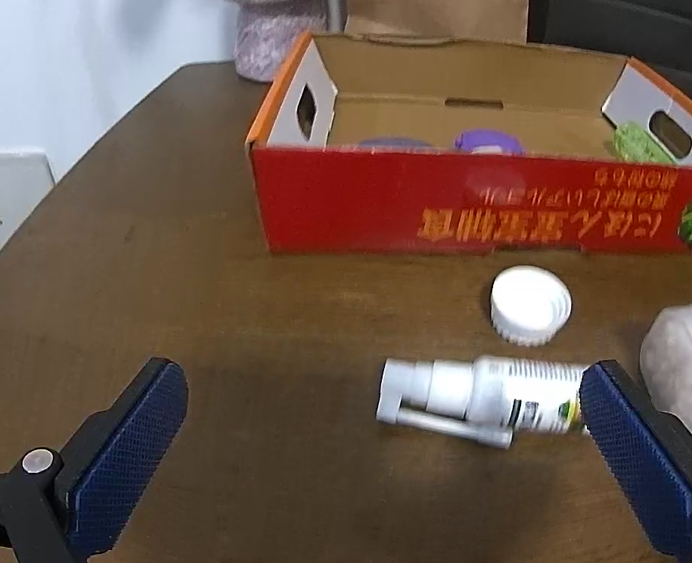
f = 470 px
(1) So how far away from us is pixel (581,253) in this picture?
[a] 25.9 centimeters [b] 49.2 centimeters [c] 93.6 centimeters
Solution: a
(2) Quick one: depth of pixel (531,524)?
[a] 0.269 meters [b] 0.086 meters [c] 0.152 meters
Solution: c
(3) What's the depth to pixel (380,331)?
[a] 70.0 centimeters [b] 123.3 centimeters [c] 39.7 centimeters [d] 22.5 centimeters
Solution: d
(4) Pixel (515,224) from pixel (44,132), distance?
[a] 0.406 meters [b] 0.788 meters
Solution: b
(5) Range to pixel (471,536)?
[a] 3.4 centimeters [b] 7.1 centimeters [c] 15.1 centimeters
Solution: c
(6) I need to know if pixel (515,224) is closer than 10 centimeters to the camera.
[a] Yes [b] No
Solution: b
